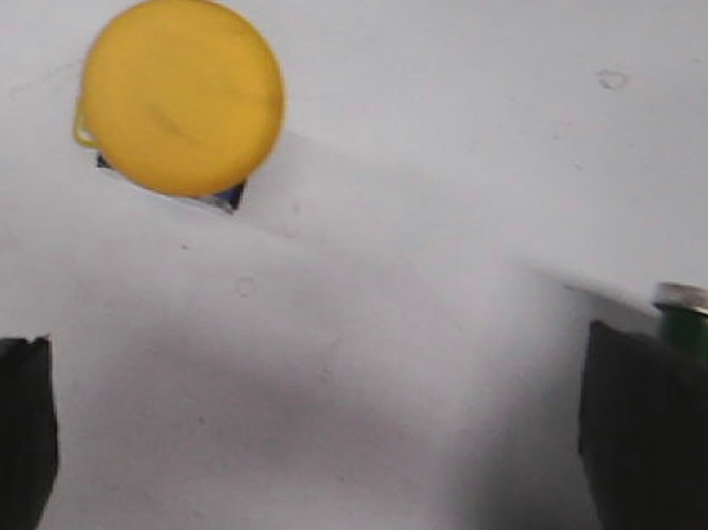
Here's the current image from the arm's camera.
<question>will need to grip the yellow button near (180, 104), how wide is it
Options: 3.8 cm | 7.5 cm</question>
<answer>3.8 cm</answer>
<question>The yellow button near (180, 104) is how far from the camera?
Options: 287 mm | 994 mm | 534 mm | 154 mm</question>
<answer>154 mm</answer>
